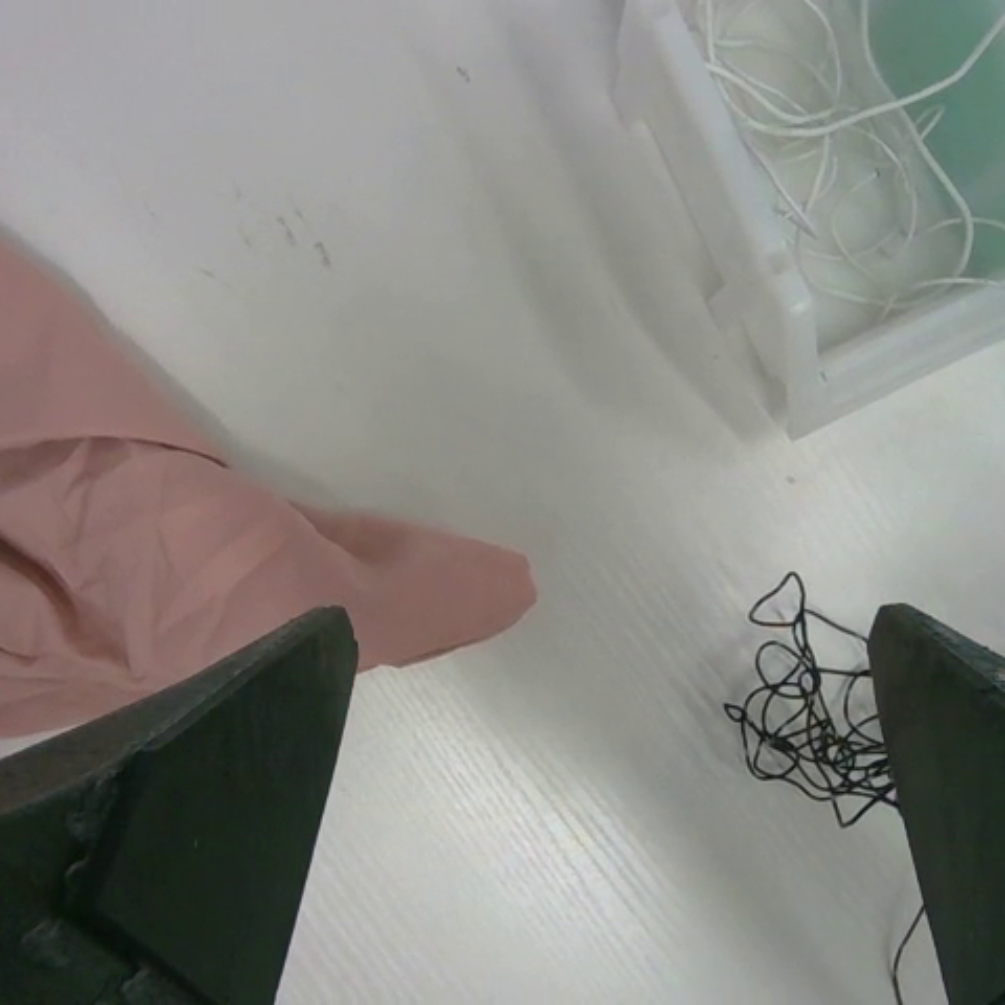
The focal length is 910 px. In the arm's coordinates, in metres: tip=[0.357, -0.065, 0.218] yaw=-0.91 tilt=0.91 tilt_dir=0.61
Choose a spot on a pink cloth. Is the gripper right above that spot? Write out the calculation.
Pink cloth: pixel (5, 553)
Where the gripper would land: (576, 568)
Gap right in the picture ≈ -0.200 m
Gap up in the picture ≈ 0.007 m
Picture right, in the arm's axes = (cos(yaw), sin(yaw)) = (cos(-0.91), sin(-0.91)) = (0.614, -0.790)
Picture up, in the arm's axes = (-sin(yaw), cos(yaw)) = (0.790, 0.614)
Move = gap right × picture right + gap up × picture up = -0.200 × (0.614, -0.790) + 0.007 × (0.790, 0.614) = (-0.117, 0.162) m
Goal = tip + move = (0.357, -0.065) + (-0.117, 0.162) = (0.240, 0.097) m
Distance to move = √((-0.117)² + 0.162²) = 0.200 m
Lined up (within 0.02 m)? 0.200 ≥ 0.02, so no
